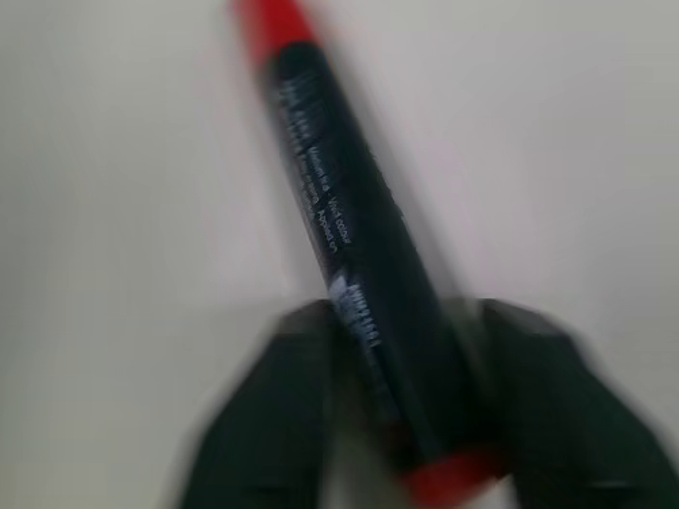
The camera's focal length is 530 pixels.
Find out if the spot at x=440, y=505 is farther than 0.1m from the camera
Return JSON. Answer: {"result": false}
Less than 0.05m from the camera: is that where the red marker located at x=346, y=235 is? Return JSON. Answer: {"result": false}
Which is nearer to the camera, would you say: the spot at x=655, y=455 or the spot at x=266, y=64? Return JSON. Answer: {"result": "spot at x=655, y=455"}
